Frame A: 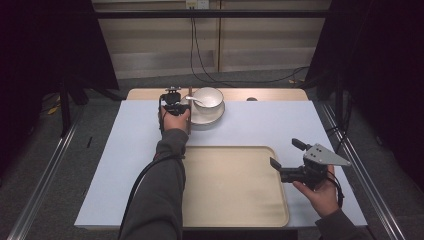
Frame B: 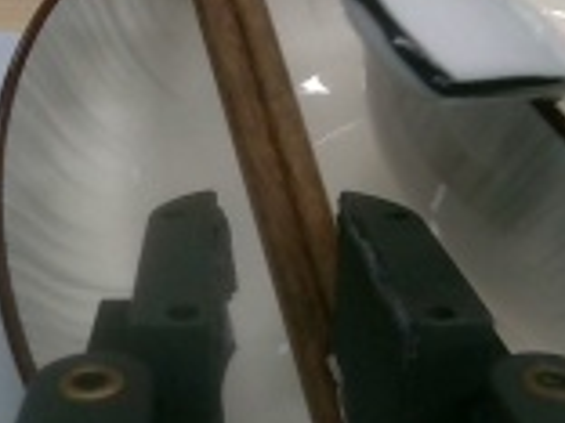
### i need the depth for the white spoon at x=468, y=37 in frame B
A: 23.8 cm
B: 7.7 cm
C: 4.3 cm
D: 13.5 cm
B

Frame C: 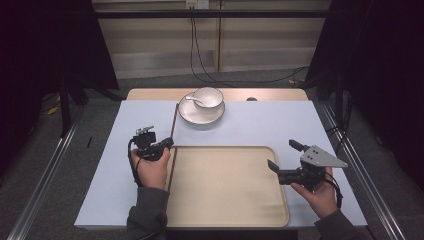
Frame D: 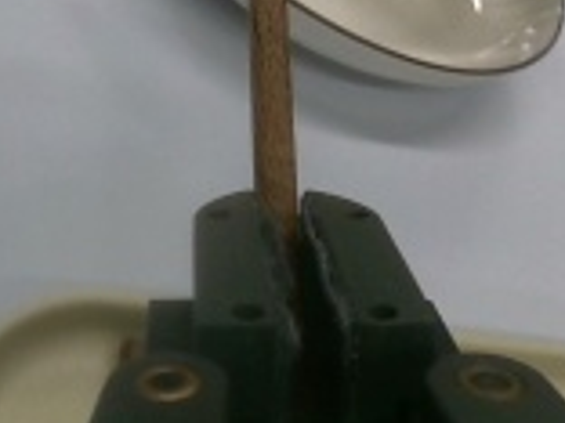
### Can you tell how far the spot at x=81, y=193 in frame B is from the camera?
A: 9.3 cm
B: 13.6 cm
B

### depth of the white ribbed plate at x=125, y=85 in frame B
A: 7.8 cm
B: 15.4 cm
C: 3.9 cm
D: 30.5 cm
B

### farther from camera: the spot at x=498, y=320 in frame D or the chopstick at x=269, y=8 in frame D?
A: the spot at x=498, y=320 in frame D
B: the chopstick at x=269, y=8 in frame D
A

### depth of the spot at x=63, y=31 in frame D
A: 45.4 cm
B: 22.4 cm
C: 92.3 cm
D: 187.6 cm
B

